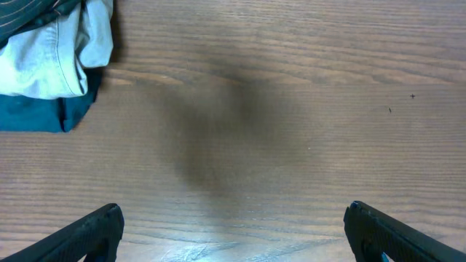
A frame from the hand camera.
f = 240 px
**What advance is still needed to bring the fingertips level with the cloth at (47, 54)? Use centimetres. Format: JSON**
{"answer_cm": 16.1}

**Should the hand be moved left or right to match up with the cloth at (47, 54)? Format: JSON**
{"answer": "left"}

